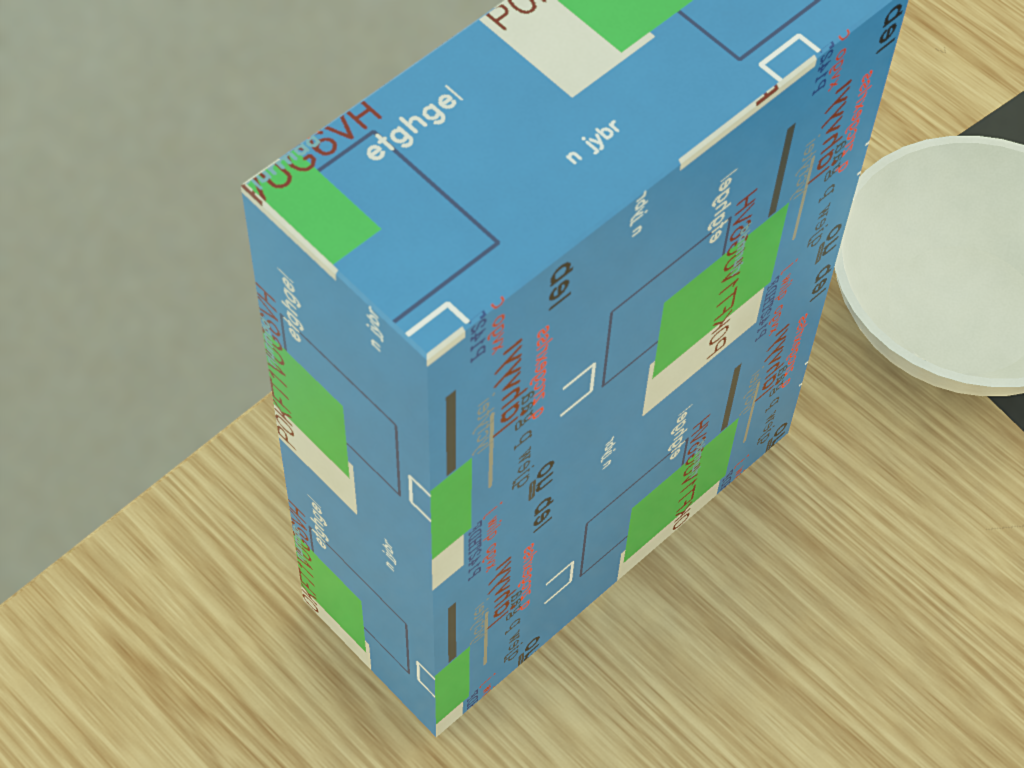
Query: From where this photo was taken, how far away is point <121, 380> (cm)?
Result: 123.1
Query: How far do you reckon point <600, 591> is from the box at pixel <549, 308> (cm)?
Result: 19.4
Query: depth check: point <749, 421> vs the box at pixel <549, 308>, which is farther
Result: point <749, 421>
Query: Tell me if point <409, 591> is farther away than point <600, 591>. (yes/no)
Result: no
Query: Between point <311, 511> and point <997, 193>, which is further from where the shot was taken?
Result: point <997, 193>
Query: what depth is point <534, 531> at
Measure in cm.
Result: 54.9
